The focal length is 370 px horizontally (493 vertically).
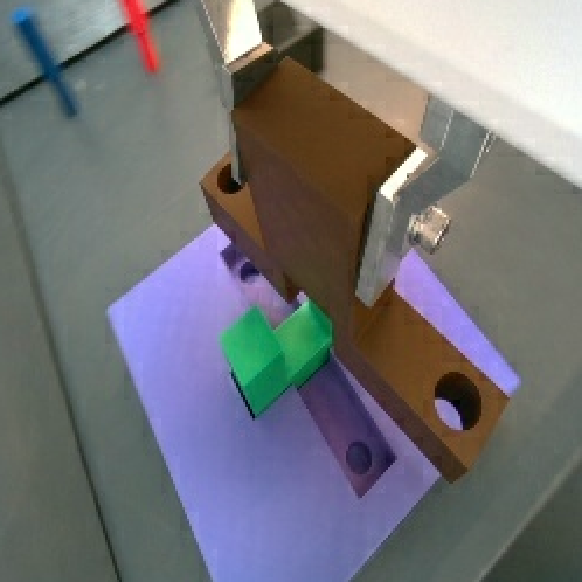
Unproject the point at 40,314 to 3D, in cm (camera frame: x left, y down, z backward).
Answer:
(25.0, 1.8, -35.9)

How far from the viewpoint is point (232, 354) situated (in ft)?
0.74

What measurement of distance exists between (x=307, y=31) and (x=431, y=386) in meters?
0.36

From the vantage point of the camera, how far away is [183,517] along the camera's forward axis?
0.961 ft

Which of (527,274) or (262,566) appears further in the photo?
(527,274)

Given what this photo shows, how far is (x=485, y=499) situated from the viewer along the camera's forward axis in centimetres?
28.6

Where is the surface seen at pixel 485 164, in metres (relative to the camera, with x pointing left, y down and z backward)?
(-0.213, -0.104, -0.402)

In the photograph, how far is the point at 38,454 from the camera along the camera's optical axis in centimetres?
28.6

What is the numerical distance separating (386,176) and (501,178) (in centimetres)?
33.1

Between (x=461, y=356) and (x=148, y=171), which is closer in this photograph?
(x=461, y=356)

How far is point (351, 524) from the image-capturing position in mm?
236

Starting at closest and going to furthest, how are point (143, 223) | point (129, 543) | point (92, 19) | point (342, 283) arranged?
point (342, 283) → point (129, 543) → point (143, 223) → point (92, 19)

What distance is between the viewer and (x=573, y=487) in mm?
277

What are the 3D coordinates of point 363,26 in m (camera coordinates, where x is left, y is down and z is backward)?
(-0.014, -0.040, -0.073)

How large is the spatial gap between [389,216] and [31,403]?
32.7 cm

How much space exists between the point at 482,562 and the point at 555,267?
0.22m

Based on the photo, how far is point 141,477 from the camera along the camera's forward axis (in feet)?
1.00

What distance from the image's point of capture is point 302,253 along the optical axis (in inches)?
6.97

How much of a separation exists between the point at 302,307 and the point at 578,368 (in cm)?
24.6

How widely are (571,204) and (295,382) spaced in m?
0.32

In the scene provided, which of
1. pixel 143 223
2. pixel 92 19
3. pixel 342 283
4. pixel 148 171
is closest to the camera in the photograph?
pixel 342 283

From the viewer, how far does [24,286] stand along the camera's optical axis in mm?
363

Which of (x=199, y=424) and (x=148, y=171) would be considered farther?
(x=148, y=171)
